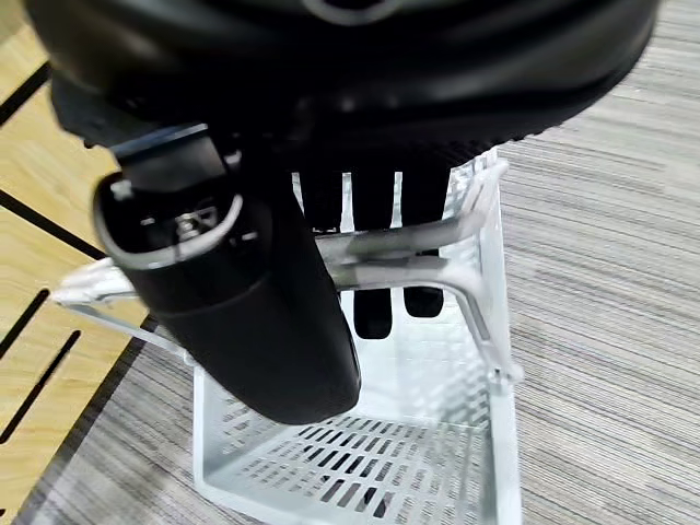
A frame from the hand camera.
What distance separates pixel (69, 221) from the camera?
Measured from the camera, pixel (69, 221) is 48.8 cm away.

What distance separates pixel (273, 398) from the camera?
Measured from the camera, pixel (273, 398) is 8.7 cm away.

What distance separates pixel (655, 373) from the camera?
Measured from the camera, pixel (655, 373) is 53.3 cm away.

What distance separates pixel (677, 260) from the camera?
Measured from the camera, pixel (677, 260) is 60.8 cm away.

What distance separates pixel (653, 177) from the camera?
Measured from the camera, pixel (653, 177) is 69.5 cm away.

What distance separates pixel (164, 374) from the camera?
Measured from the camera, pixel (164, 374) is 71.8 cm away.

